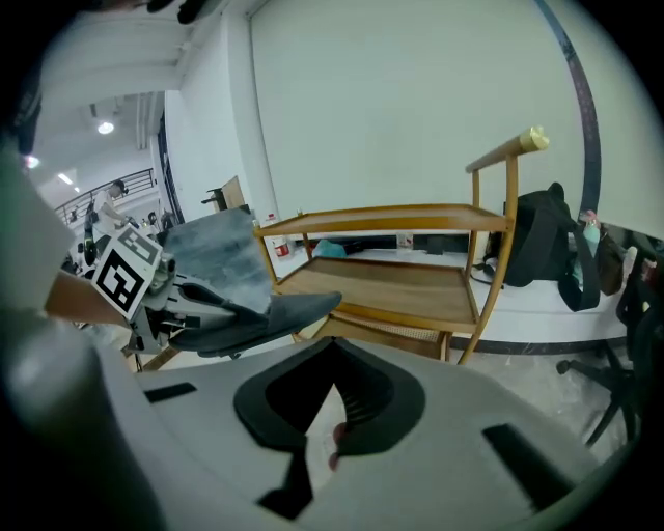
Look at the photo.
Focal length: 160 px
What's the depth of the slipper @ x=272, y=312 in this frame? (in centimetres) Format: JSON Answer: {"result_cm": 23.1}
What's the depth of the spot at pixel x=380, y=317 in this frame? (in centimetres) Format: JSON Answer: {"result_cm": 35.3}
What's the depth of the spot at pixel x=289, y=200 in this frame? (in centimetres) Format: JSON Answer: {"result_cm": 90.7}
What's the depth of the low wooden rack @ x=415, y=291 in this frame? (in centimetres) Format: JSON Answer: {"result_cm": 41.1}
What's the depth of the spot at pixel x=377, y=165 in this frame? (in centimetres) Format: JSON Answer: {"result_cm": 62.4}
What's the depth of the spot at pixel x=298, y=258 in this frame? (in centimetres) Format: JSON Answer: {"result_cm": 101.2}
